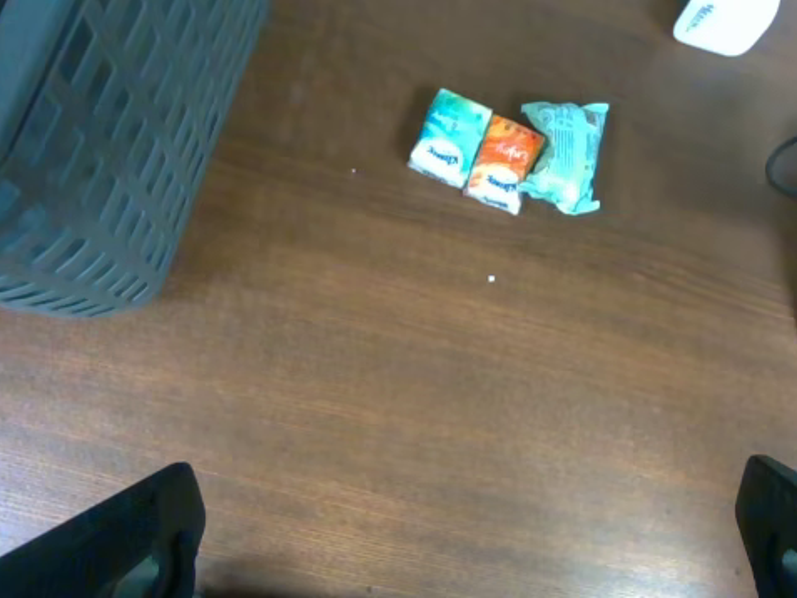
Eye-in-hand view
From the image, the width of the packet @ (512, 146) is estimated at 4.3 centimetres.
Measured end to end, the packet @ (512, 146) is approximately 7.6 centimetres.
